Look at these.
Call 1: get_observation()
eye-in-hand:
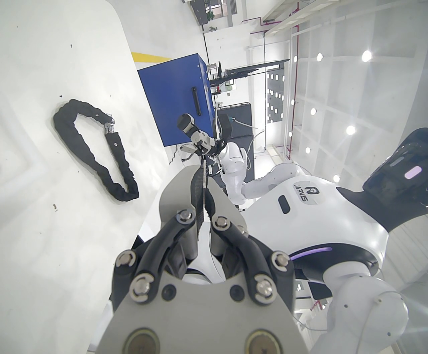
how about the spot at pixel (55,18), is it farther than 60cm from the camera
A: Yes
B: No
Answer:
B: No
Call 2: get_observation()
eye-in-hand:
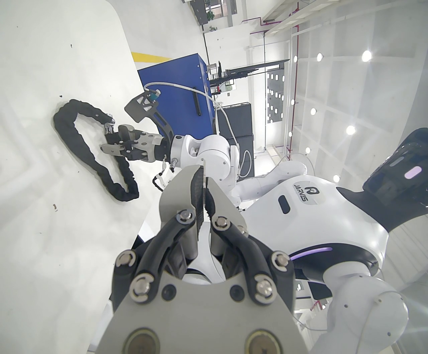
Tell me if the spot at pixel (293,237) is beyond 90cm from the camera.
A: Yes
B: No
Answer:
B: No
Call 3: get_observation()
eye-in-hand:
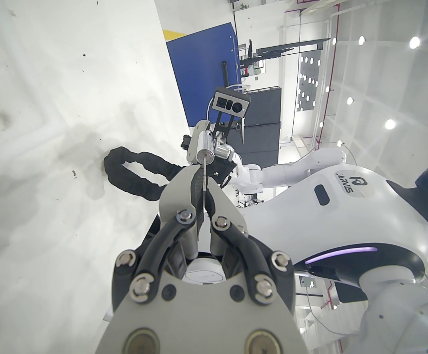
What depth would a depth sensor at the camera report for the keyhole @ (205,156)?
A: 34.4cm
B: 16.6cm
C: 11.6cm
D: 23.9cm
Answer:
B: 16.6cm
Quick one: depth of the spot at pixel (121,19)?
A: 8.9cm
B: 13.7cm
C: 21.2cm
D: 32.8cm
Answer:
D: 32.8cm
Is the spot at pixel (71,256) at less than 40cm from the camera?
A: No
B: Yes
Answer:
B: Yes
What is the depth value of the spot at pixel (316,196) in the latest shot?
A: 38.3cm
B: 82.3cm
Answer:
A: 38.3cm
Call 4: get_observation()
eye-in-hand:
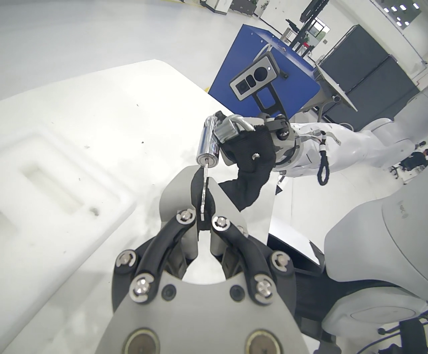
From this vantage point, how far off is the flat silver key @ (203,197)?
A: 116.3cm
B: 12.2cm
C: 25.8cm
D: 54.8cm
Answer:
B: 12.2cm
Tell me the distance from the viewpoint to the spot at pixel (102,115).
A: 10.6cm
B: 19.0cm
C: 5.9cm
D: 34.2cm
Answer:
D: 34.2cm
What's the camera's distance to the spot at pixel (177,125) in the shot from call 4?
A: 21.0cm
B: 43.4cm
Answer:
B: 43.4cm
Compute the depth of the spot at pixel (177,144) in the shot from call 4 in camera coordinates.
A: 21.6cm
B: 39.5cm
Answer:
B: 39.5cm
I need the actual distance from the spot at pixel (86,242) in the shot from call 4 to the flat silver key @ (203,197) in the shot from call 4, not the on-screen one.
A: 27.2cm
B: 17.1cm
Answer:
B: 17.1cm
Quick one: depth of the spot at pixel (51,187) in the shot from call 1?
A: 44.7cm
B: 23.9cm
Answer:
B: 23.9cm
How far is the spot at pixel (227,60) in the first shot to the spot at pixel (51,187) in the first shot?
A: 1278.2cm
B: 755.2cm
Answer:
B: 755.2cm
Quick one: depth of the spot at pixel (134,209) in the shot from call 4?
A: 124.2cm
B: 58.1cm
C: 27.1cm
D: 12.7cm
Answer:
C: 27.1cm
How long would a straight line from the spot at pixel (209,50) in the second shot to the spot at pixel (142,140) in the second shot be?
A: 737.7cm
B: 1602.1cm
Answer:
A: 737.7cm
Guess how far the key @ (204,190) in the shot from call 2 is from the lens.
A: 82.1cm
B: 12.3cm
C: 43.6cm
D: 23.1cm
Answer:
B: 12.3cm
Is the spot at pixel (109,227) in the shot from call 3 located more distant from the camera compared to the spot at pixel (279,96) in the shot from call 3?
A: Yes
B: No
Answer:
B: No
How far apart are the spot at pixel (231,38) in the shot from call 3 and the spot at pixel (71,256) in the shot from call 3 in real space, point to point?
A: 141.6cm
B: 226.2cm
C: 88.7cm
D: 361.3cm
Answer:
C: 88.7cm
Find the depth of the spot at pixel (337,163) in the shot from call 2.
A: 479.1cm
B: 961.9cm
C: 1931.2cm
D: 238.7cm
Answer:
A: 479.1cm
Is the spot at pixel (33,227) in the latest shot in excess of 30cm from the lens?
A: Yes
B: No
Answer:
B: No
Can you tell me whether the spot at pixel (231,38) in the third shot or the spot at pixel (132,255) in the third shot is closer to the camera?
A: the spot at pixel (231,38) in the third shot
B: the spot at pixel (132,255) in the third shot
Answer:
B: the spot at pixel (132,255) in the third shot
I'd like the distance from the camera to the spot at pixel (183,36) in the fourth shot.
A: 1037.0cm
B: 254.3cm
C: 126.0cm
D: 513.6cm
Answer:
B: 254.3cm
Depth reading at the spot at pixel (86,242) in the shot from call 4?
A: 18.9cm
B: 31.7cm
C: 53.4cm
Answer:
A: 18.9cm
